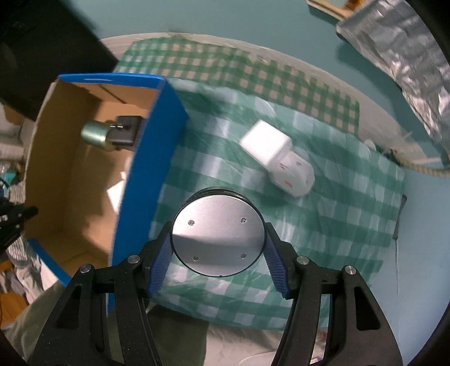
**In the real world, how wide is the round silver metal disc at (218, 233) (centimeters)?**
5.9 centimeters.

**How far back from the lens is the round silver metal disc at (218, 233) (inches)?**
4.1 inches.

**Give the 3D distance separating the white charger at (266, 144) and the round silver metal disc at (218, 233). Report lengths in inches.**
5.6 inches.

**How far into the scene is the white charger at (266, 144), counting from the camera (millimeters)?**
206 millimeters.

